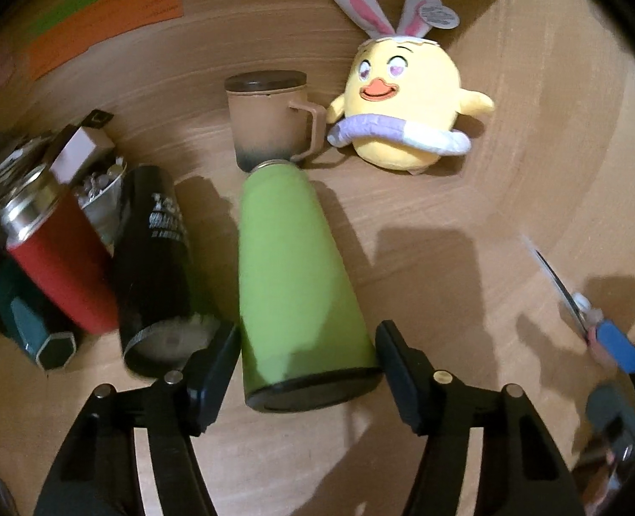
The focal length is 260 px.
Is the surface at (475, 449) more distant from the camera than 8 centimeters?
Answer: yep
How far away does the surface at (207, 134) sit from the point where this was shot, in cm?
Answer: 29.3 centimeters
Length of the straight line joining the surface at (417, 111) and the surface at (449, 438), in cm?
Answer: 27.0 centimeters
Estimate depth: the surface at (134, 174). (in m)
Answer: 0.196 meters
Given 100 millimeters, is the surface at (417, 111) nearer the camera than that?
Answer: nope
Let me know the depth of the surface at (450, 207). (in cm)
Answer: 27.1 centimeters
